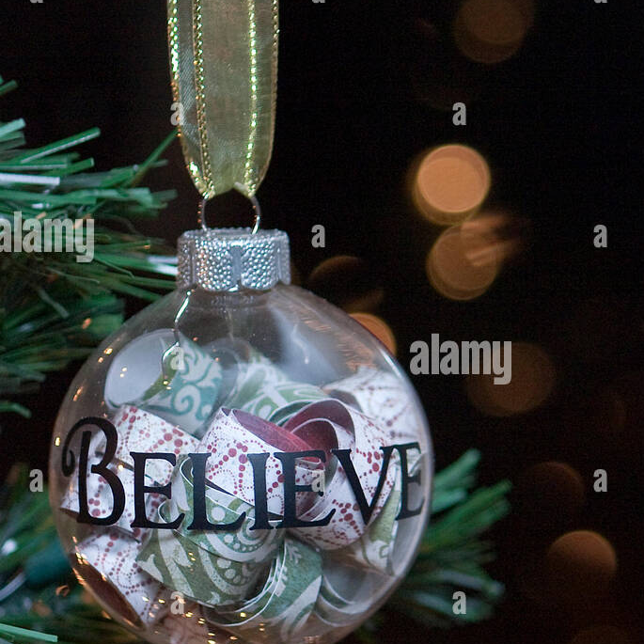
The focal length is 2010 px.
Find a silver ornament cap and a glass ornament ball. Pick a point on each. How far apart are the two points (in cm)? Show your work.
Silver ornament cap: at (232, 259), depth ≈ 37.2 cm
Glass ornament ball: at (240, 463), depth ≈ 35.5 cm
Offset across the image ≈ 3.7 cm
Depth offset = 37.2 - 35.5 = 1.7 cm
Total distance = sqrt(offset across the image^2 + depth offset^2) = sqrt(3.7^2 + 1.7^2) = 4.1 cm
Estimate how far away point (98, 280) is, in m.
0.44
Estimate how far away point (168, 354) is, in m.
0.37
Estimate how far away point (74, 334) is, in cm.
45.3
